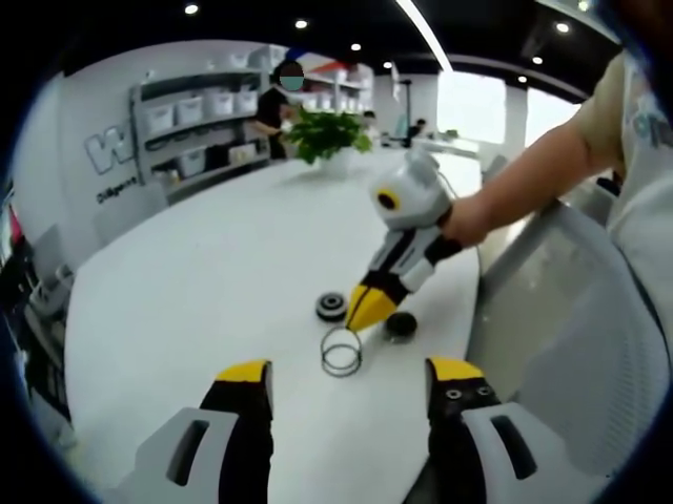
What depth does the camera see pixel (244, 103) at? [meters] 1.750 m, roughly.
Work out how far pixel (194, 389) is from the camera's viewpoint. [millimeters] Roughly 190 mm.
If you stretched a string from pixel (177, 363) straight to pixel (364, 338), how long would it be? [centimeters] About 25.9 cm apart.
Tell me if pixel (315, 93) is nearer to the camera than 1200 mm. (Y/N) N
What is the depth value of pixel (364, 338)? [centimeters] 26.0 cm, roughly.
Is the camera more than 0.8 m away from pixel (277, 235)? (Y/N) N
